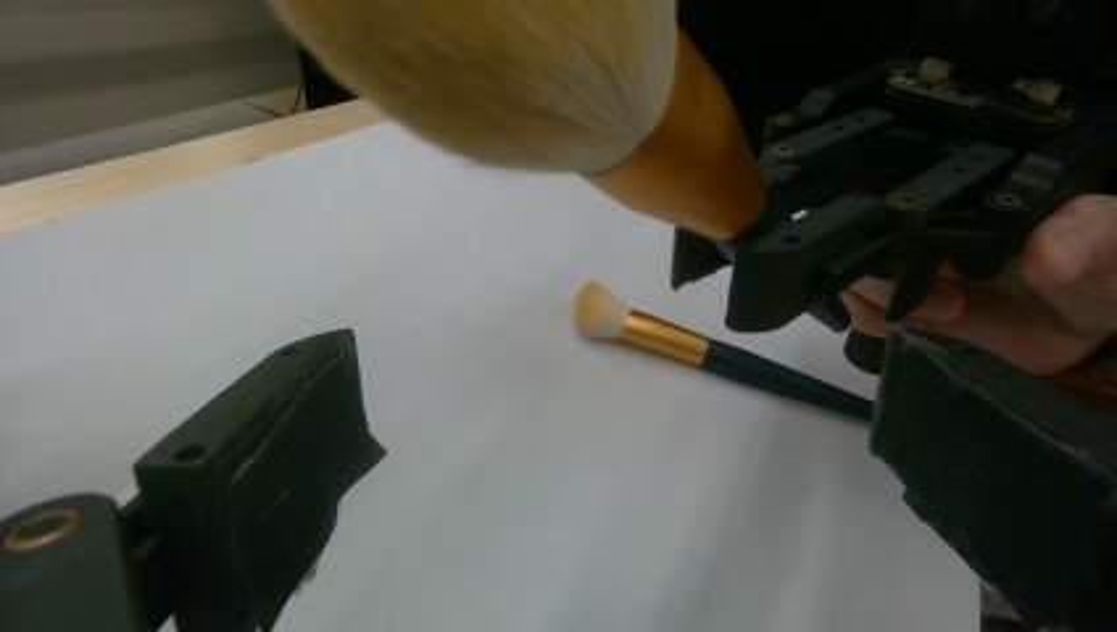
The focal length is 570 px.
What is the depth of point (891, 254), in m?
0.134
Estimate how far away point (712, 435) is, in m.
0.278
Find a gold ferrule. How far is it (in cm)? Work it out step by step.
Location: (654, 335)
Edge pixels: (626, 324), (705, 354)
Apparent span = sqrt((705 - 626)**2 + (354 - 324)**2) = 85 px
Physical span ~ 4.5 cm
Depth = focal length * physical span / apparent span = 570 * 4.5 / 85 = 30.2 cm
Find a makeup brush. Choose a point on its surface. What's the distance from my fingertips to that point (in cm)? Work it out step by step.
Where the fingertips would meet: pixel (608, 354), depth ~ 11.4 cm
Makeup brush: pixel (607, 322), depth ~ 31.0 cm
Ahead = object depth - fingertip depth = 31.0 - 11.4 = 19.6 cm
Right of the fingertips ~ 1.6 cm
Down from the fingertips ~ -0.4 cm
Distance = sqrt(ahead**2 + right**2 + down**2) = sqrt(19.6**2 + 1.6**2 + (-0.4)**2) = 19.7 cm
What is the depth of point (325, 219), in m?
0.376
